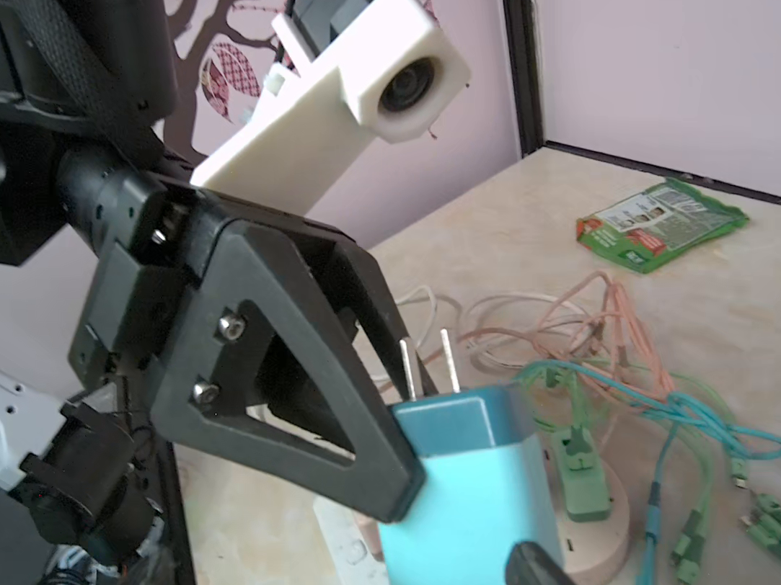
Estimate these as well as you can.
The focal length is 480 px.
versus the plug at pixel column 469, row 519, the round pink socket at pixel column 598, row 552 in camera depth: farther
To place the round pink socket at pixel column 598, row 552 at the plug at pixel column 469, row 519, the robot would have to move it horizontally to the left in the image.
